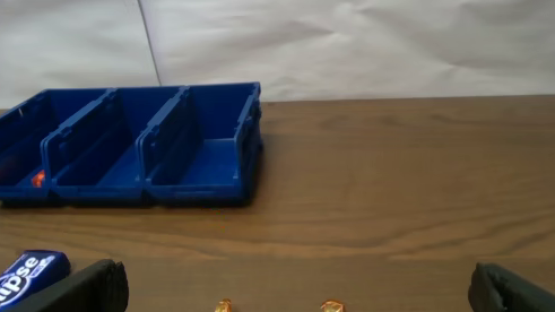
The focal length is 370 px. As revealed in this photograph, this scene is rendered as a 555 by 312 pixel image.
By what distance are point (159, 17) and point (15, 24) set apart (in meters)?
0.238

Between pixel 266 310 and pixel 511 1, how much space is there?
0.514 metres

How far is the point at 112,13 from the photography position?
0.556 metres

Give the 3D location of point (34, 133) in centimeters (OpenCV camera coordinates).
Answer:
(-29.8, -2.7, 47.4)

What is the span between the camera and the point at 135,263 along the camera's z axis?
1.108 ft

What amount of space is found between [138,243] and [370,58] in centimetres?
40.4

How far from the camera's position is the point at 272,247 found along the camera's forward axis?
13.38 inches

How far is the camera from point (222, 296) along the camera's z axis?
298mm

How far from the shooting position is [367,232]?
34.4 cm

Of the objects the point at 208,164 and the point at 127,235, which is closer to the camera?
the point at 127,235

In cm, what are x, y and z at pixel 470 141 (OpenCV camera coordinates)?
(25.0, -1.8, 46.2)

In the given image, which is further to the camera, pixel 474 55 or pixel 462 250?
pixel 474 55

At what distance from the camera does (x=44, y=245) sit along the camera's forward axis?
370 millimetres

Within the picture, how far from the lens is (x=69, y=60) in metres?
0.613

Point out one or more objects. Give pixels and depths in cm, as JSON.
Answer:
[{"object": "white sheet", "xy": [395, 11], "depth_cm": 51.1}]

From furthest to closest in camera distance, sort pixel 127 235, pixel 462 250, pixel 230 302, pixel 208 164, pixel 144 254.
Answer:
1. pixel 208 164
2. pixel 127 235
3. pixel 144 254
4. pixel 462 250
5. pixel 230 302

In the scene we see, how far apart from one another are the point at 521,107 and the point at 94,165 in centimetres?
59.0

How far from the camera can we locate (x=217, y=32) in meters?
0.550
